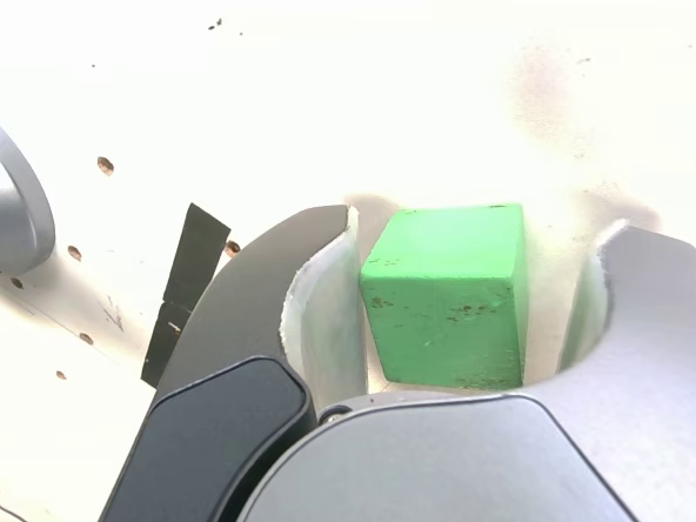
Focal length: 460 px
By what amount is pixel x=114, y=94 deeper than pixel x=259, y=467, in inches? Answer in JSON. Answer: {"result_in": 4.3}
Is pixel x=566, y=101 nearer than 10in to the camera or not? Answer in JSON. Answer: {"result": true}
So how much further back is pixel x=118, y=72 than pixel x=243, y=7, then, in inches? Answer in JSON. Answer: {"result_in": 1.1}
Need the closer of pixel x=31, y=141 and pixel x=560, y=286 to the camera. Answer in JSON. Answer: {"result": "pixel x=560, y=286"}
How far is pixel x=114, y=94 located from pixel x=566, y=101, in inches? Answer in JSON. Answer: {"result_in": 6.1}
